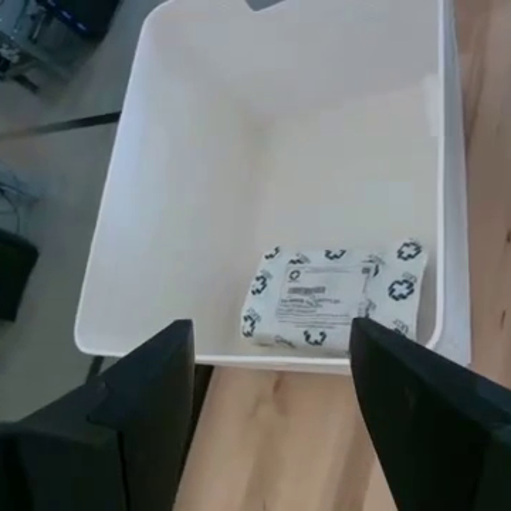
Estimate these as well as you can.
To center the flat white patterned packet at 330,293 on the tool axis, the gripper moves 8.4 cm right and 13.0 cm down.
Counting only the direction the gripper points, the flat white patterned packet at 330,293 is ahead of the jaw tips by 32.1 cm.
